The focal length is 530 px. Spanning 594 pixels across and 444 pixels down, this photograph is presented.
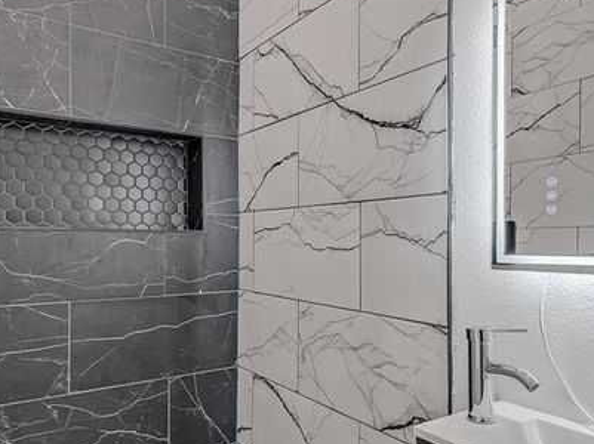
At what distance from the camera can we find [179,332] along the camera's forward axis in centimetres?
203

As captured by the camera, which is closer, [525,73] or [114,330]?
[525,73]

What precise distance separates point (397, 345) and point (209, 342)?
939 millimetres

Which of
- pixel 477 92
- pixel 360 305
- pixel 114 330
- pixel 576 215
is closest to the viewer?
pixel 576 215

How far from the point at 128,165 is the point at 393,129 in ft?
3.58

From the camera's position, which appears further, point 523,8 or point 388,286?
point 388,286

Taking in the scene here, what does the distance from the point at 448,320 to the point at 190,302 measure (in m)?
1.11

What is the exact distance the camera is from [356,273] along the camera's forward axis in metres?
1.55

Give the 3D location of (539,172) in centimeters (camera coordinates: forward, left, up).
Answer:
(109, -51, 10)

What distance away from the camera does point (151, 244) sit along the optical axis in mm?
1978

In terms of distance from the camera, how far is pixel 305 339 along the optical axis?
1.76m

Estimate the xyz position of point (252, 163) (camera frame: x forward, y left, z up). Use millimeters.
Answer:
(2102, 169, 227)

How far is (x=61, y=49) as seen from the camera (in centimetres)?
185

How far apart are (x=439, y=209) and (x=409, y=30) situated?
1.59 feet

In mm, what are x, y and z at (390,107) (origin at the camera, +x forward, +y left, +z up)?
(1445, -258, 312)

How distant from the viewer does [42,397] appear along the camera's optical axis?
5.83 feet

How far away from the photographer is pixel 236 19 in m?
2.22

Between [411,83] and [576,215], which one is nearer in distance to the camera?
[576,215]

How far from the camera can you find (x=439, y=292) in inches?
50.9

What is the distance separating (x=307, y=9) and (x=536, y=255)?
1.16 meters

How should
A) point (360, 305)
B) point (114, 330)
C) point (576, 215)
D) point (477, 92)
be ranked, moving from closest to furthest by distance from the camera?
1. point (576, 215)
2. point (477, 92)
3. point (360, 305)
4. point (114, 330)

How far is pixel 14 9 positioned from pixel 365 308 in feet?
4.80

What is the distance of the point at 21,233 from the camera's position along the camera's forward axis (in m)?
1.76
